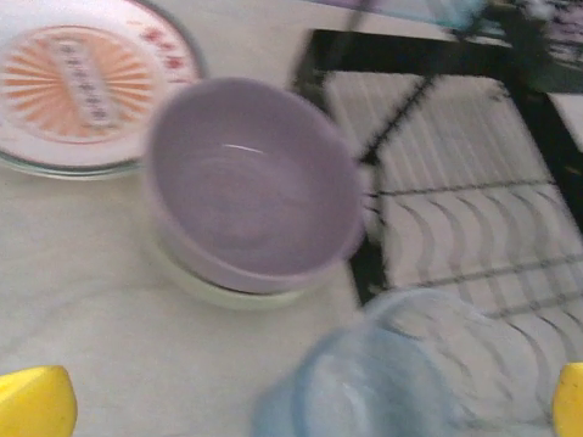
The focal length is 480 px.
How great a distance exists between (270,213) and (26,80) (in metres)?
0.22

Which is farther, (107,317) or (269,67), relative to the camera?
(269,67)

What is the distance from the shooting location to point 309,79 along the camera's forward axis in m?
0.45

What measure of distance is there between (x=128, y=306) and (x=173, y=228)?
0.11m

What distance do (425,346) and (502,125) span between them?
41.9cm

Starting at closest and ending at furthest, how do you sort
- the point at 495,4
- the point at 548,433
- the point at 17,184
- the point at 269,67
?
the point at 495,4 → the point at 17,184 → the point at 548,433 → the point at 269,67

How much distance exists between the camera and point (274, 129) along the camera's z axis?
36.4 cm

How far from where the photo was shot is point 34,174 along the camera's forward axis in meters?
0.37

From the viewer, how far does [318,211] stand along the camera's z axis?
36.0 cm

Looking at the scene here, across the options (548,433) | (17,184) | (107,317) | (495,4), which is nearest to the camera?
(495,4)

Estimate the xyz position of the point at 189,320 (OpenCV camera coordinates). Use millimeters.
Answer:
(-75, 76, 358)

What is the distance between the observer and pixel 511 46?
0.23 metres

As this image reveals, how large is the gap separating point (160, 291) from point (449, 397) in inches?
8.63

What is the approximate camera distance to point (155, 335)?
34.6 cm

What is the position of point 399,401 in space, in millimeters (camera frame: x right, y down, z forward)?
(56, 93, 243)

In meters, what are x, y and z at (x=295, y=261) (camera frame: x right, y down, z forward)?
(0.003, 0.030, 0.338)

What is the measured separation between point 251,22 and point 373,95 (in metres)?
0.16

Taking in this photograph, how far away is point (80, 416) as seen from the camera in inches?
12.23

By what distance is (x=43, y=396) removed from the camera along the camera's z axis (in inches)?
3.38

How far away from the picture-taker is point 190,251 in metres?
0.27

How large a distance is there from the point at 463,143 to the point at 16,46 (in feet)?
1.46

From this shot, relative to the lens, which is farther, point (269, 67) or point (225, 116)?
point (269, 67)
